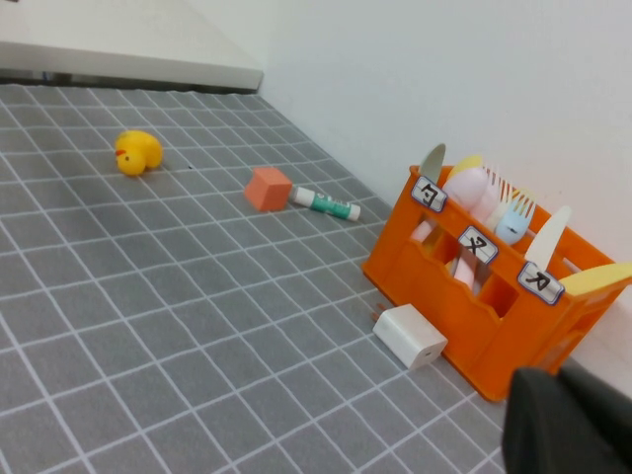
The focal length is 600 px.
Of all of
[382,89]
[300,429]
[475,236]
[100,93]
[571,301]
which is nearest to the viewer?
[300,429]

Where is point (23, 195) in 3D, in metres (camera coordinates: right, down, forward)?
(-0.260, -0.049, 0.539)

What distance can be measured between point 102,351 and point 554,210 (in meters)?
0.506

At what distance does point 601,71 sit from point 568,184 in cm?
12.1

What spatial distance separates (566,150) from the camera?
664mm

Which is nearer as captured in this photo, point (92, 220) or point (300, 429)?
point (300, 429)

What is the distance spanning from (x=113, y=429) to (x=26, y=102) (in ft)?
1.427

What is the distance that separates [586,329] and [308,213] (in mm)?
320

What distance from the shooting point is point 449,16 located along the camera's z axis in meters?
0.729

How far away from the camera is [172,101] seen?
0.805 m

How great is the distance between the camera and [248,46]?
974mm

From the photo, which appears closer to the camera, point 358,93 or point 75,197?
point 75,197

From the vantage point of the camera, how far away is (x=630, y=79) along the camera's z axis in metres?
0.608

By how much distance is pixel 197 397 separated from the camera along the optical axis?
43.2cm

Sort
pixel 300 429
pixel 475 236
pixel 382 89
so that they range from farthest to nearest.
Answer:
pixel 382 89 → pixel 475 236 → pixel 300 429

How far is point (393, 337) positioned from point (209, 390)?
7.50 inches

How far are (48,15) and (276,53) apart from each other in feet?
1.055

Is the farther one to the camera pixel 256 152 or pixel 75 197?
pixel 256 152

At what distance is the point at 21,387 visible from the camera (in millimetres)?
386

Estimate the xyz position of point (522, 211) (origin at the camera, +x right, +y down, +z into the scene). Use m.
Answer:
(0.201, -0.037, 0.581)

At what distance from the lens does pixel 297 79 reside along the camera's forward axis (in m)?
0.912

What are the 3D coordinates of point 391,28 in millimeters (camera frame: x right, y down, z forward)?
(101, -290, 787)

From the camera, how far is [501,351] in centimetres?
54.6
